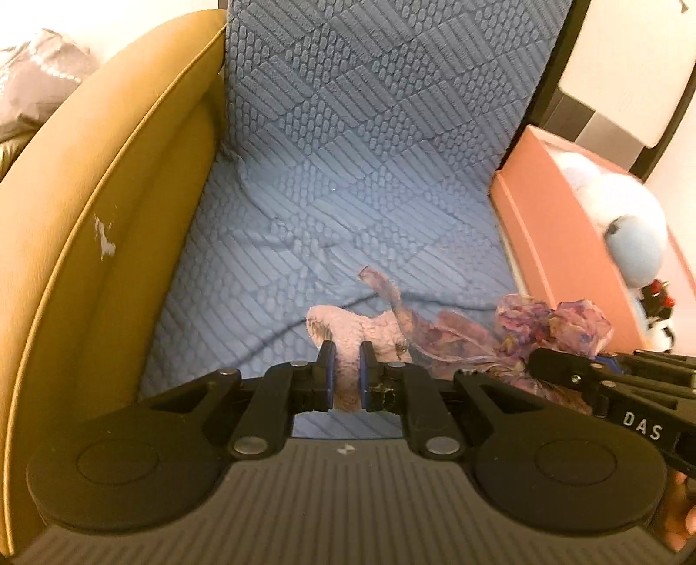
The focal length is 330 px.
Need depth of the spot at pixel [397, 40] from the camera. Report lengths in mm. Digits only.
285
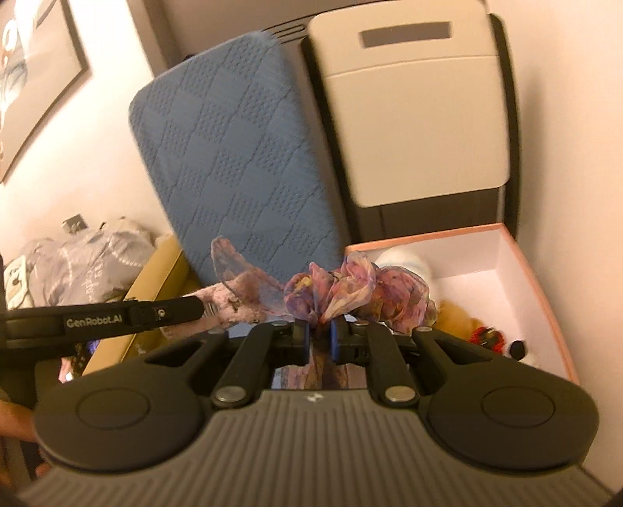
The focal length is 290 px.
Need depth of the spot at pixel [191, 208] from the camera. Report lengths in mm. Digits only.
519
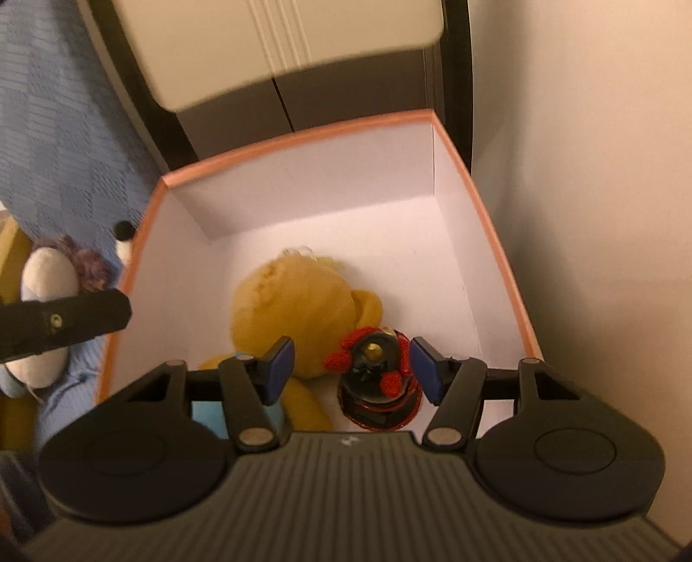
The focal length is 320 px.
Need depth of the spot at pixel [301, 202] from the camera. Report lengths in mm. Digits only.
321
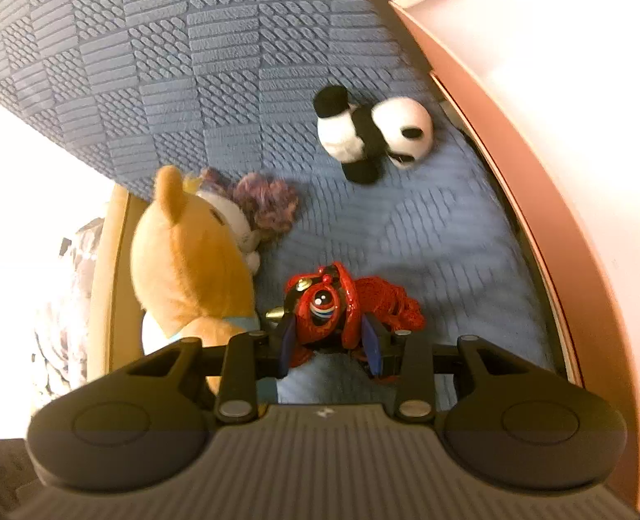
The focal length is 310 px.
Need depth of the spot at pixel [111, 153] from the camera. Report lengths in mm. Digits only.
293
